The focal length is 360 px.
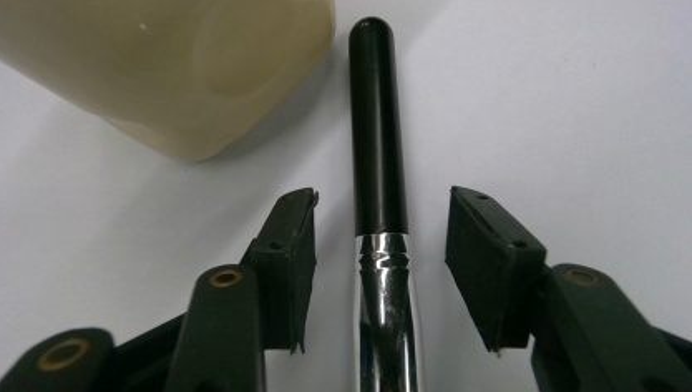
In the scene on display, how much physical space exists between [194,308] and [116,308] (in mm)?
84

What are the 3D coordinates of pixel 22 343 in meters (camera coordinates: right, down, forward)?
(-0.110, 0.050, 0.122)

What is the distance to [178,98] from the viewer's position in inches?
3.67

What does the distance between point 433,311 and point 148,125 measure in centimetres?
10.1

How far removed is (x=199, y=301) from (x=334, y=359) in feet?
0.214

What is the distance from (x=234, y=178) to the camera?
0.131m

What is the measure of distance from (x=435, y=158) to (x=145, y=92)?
91mm

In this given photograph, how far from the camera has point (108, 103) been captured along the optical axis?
3.34 inches

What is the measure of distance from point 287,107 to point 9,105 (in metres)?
0.115

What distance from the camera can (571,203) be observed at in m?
0.120

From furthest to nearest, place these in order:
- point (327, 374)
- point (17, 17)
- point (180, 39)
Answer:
point (327, 374) → point (180, 39) → point (17, 17)

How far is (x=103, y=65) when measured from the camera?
2.87 inches

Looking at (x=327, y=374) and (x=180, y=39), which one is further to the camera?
(x=327, y=374)

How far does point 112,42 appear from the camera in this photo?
0.229 feet

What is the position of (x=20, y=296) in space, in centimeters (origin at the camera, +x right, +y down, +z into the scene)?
(-11.4, 3.5, 12.6)

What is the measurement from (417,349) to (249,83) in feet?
0.300

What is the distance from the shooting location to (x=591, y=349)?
0.173 ft

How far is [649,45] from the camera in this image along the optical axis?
0.432ft

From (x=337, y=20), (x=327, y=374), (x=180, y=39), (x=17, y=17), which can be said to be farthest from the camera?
(x=337, y=20)

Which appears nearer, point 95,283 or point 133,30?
point 133,30

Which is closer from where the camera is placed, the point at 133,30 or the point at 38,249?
the point at 133,30

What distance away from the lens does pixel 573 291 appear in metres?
0.064

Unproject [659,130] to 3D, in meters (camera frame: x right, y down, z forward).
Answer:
(0.109, -0.023, 0.124)
